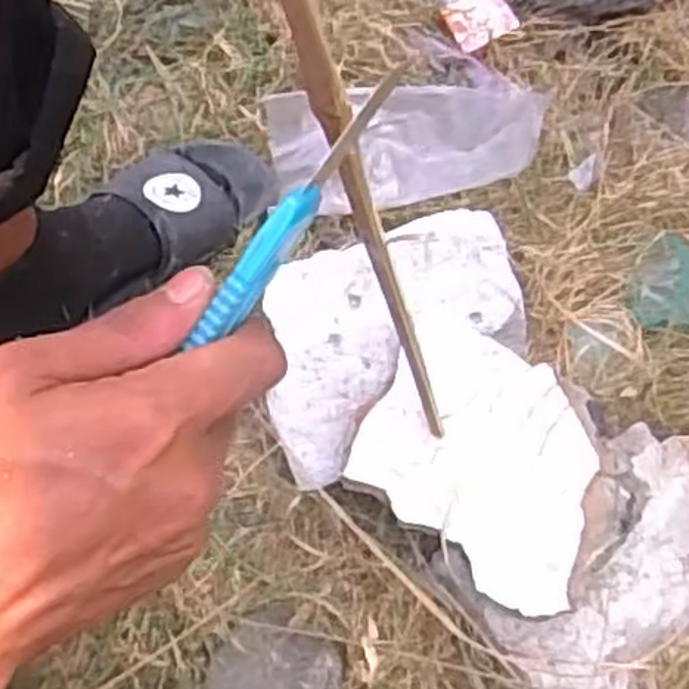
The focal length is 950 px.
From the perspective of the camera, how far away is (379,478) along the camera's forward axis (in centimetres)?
58.4

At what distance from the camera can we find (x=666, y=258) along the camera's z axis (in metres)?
0.75

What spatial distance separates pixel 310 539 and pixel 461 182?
0.29m

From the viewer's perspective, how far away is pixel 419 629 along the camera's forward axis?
65.2 centimetres

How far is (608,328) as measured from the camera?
2.436 feet

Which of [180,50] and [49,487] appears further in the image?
[180,50]

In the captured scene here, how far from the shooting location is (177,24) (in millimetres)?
796

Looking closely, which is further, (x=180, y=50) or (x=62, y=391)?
(x=180, y=50)

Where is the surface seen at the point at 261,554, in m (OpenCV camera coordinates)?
(-0.060, 0.151, 0.689)

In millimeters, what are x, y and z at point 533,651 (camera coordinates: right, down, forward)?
(116, 188, 590)

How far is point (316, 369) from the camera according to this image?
0.65m

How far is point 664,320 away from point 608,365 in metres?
0.07

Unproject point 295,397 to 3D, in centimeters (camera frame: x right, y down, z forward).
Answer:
(-3.3, 3.6, 64.5)

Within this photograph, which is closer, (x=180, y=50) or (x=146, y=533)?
(x=146, y=533)

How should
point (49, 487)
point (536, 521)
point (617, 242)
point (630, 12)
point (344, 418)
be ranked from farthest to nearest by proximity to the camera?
1. point (630, 12)
2. point (617, 242)
3. point (344, 418)
4. point (536, 521)
5. point (49, 487)

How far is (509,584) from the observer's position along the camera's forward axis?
55.8cm

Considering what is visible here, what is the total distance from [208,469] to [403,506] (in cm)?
32.5

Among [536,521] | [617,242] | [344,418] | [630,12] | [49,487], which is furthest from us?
[630,12]

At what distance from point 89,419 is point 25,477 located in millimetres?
22

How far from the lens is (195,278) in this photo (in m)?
0.28

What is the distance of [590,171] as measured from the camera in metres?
0.77

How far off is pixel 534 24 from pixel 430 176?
17.8cm

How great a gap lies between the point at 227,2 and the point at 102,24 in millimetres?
114
